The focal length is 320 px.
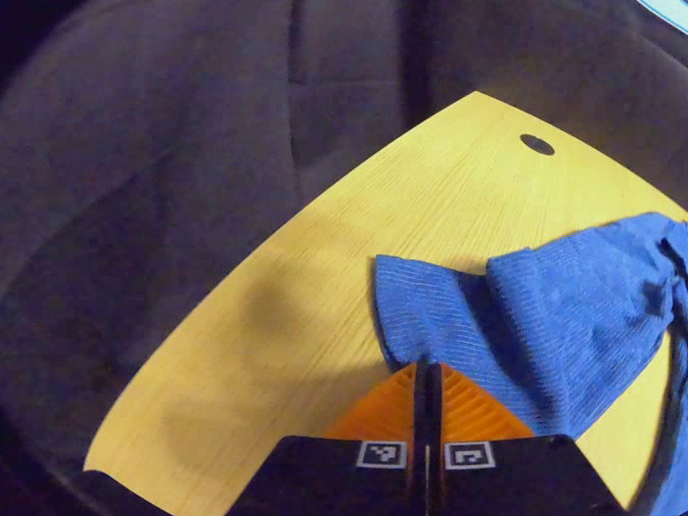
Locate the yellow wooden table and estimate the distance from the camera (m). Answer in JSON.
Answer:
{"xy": [347, 233], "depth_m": 0.221}

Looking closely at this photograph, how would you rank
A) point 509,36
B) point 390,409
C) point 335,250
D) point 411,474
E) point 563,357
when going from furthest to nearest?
point 509,36 → point 335,250 → point 563,357 → point 390,409 → point 411,474

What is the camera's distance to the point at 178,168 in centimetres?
43.6

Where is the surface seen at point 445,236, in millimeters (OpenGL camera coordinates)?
(76, 19, -225)

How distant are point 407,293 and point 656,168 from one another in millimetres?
544

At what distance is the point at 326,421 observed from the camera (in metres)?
0.14

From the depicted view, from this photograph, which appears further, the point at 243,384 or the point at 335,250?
the point at 335,250

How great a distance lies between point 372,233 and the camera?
222 millimetres

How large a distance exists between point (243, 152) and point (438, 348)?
19.76 inches

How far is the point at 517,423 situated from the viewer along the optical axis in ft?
0.26

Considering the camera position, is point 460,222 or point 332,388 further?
point 460,222

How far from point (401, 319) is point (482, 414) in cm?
8.8

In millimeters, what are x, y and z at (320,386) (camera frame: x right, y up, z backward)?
(-16, -76, -154)

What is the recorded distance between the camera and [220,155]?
0.48 metres

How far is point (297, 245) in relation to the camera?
21.3 centimetres

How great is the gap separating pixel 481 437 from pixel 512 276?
12.3cm

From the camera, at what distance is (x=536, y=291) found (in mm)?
162

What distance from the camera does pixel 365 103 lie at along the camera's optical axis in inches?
21.52
